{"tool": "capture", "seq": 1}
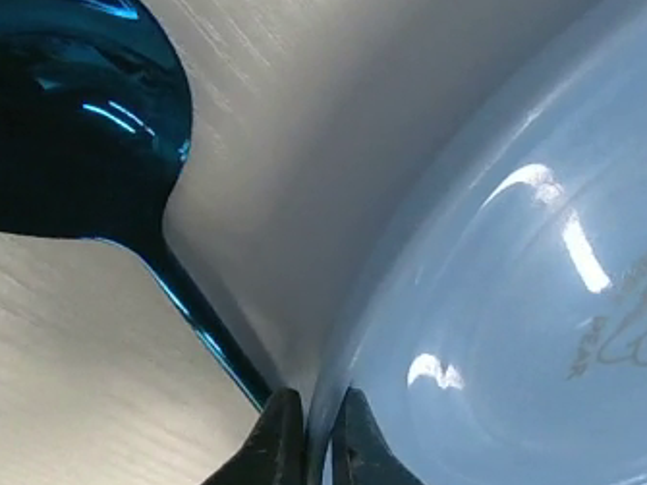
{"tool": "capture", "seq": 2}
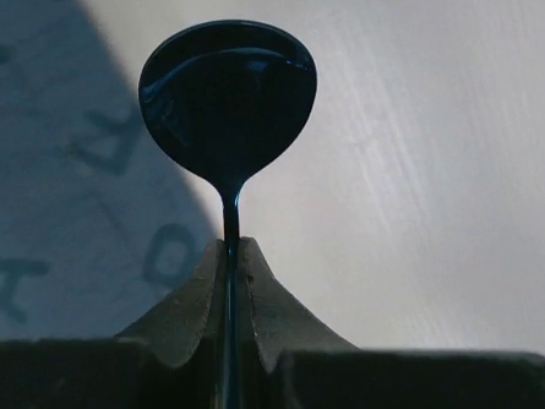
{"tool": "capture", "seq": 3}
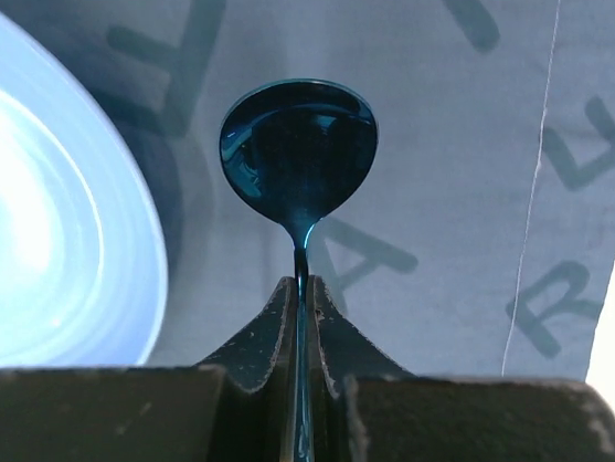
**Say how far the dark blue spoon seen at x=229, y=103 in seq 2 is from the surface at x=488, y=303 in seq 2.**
11 inches

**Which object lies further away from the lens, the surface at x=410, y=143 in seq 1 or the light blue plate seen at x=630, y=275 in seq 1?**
the light blue plate seen at x=630, y=275 in seq 1

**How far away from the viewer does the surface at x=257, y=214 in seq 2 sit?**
12 inches

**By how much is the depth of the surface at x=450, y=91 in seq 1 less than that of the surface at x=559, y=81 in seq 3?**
2 inches

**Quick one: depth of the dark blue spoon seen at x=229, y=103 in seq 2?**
5 inches

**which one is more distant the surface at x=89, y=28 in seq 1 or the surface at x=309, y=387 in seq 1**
the surface at x=309, y=387 in seq 1

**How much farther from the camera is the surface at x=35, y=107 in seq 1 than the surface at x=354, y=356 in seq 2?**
3 inches

